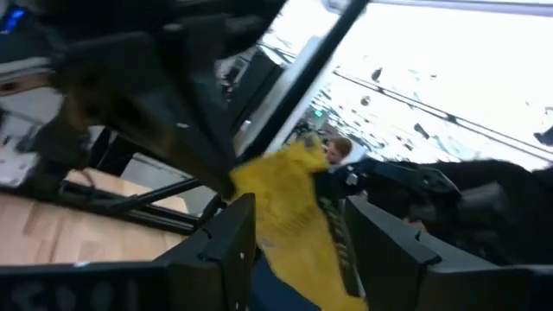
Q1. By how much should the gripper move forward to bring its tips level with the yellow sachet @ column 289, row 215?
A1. 0.012 m.

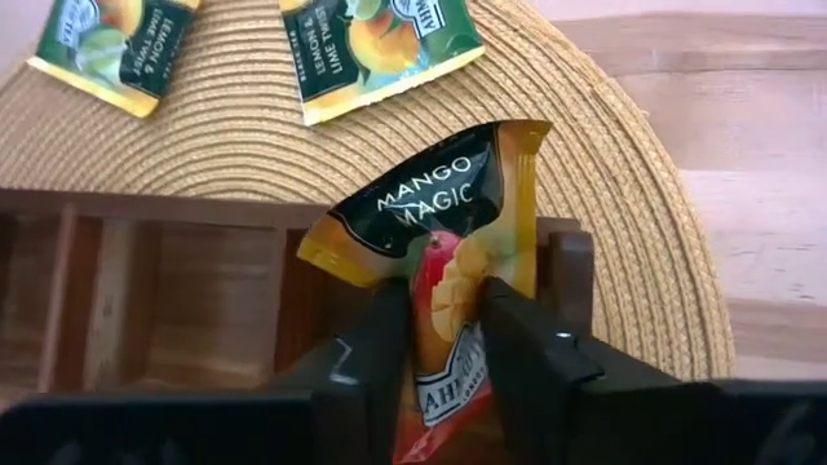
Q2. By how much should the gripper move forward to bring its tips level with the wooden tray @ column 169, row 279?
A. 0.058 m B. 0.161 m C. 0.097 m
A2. A

